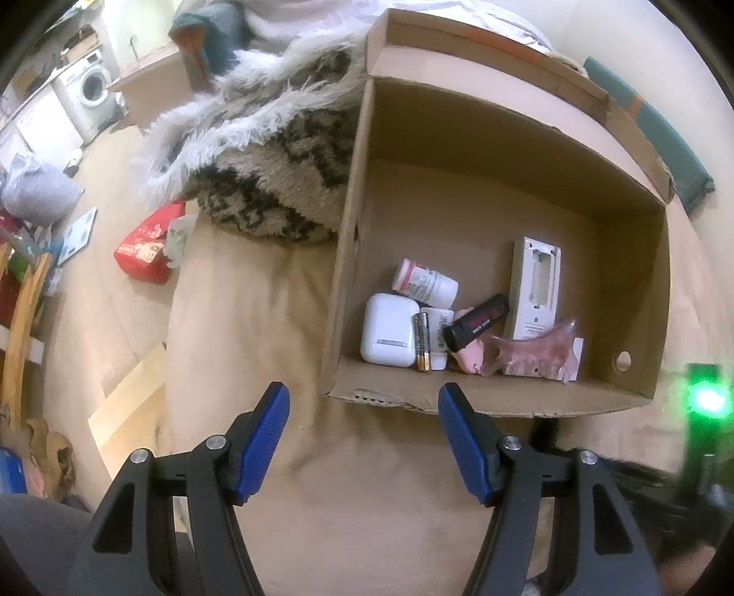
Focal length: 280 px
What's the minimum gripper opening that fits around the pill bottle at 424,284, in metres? About 0.026 metres across.
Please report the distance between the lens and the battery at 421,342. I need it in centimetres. Its depth is about 20.2 centimetres.
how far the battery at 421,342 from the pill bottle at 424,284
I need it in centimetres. I get 4.2 centimetres.
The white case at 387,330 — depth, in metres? Roughly 0.203 metres from the viewpoint.
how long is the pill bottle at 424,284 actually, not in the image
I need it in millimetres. I'd say 49 millimetres.
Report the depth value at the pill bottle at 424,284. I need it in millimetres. 204 millimetres or so.
